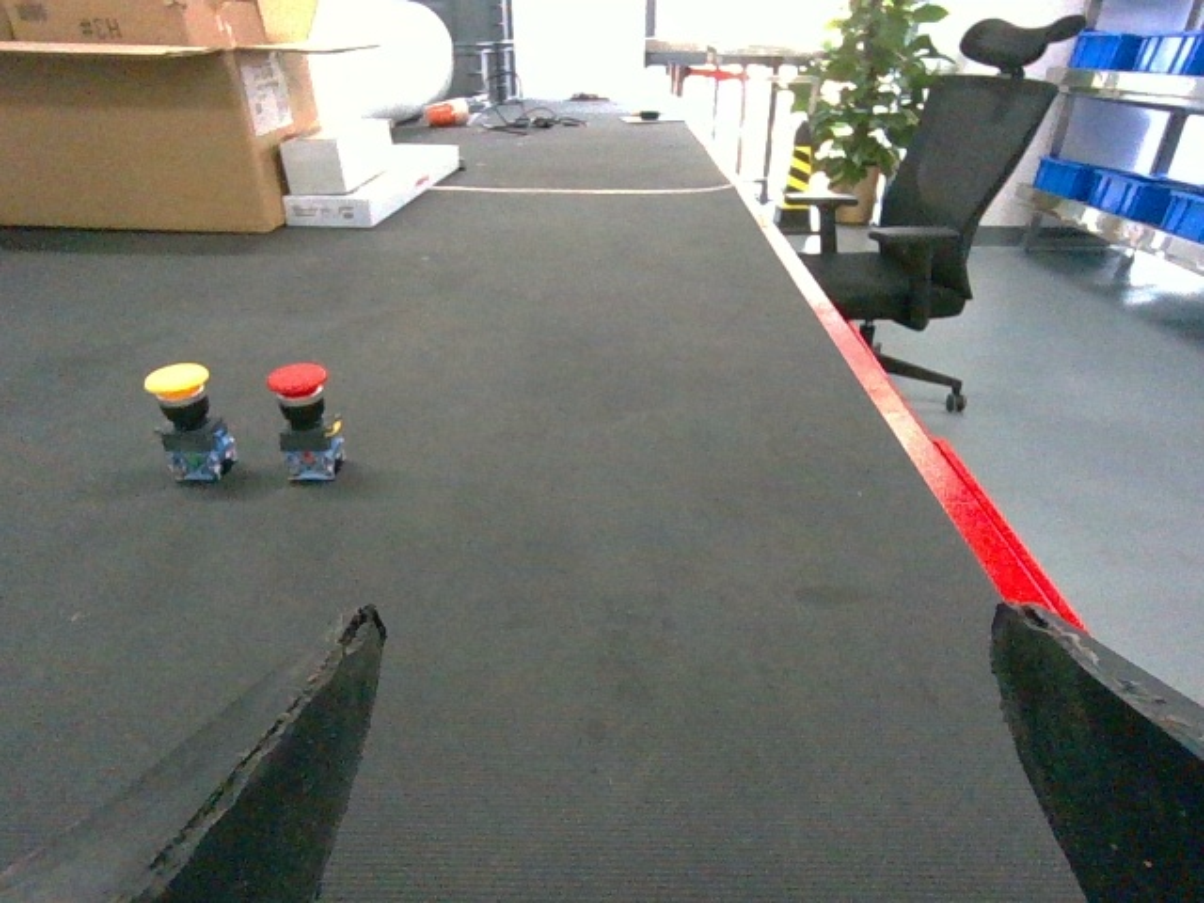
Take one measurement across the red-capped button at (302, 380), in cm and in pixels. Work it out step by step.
Actual size ≈ 3.6 cm
Endpoints: (268, 380), (324, 380)
Size in pixels = 324 - 268 = 56 px
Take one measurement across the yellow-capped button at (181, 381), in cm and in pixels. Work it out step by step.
Actual size ≈ 3.8 cm
Endpoints: (145, 381), (205, 381)
Size in pixels = 205 - 145 = 60 px
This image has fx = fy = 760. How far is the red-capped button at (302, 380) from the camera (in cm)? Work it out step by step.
Distance from the camera = focal length × actual size / size in pixels = 760 × 3.6 / 56 = 48.9 cm
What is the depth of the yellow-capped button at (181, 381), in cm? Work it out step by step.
Distance from the camera = focal length × actual size / size in pixels = 760 × 3.8 / 60 = 48.1 cm
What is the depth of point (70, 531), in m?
0.482
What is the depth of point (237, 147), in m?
1.065
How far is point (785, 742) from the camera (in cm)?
35.0
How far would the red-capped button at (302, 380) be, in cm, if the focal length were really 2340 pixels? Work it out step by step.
Distance from the camera = focal length × actual size / size in pixels = 2340 × 3.6 / 56 = 150.4 cm
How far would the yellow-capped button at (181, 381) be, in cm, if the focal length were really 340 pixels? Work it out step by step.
Distance from the camera = focal length × actual size / size in pixels = 340 × 3.8 / 60 = 21.5 cm
